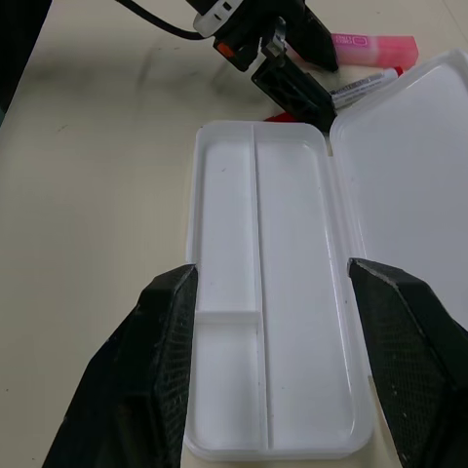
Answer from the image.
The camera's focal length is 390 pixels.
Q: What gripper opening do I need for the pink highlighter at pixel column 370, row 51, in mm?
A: I'd put it at 25mm.
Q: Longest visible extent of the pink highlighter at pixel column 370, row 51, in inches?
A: Around 2.7in, longest side.
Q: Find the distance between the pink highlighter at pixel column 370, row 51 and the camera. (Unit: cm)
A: Its depth is about 31.5cm.
